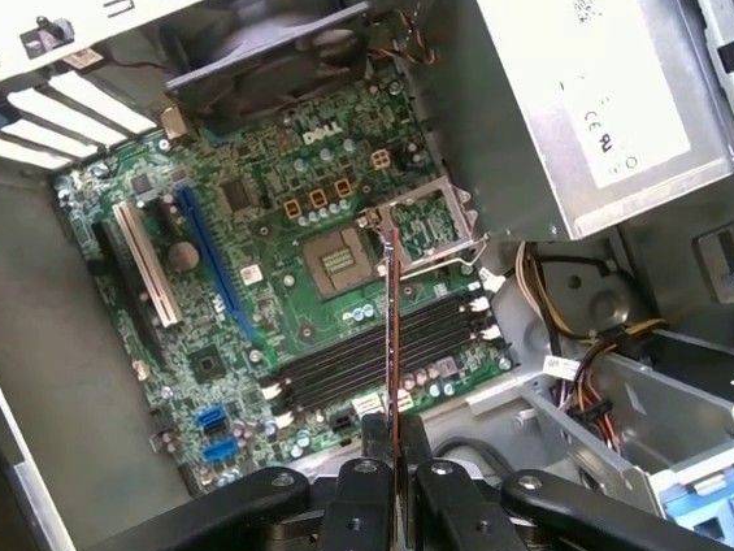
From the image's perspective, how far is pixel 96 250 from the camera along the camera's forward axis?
1.116 feet

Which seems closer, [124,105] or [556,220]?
[556,220]

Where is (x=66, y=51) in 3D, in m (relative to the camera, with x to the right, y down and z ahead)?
(-0.111, -0.083, 0.184)

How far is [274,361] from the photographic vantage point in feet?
1.154

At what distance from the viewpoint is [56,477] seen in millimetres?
242

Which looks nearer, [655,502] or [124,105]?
[655,502]

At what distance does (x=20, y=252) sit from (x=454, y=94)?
0.259m

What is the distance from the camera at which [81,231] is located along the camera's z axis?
33.9cm

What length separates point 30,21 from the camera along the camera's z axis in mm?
181

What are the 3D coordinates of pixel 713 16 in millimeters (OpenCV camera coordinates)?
(136, -102, 201)

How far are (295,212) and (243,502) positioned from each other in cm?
26.1

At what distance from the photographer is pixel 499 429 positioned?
1.237 ft

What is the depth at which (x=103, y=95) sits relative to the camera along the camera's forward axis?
0.259 m

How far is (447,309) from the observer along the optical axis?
13.78 inches

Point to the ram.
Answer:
(391,332)

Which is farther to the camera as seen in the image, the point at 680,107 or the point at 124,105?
the point at 124,105

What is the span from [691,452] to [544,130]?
0.186 m

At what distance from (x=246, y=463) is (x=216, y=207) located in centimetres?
17.7
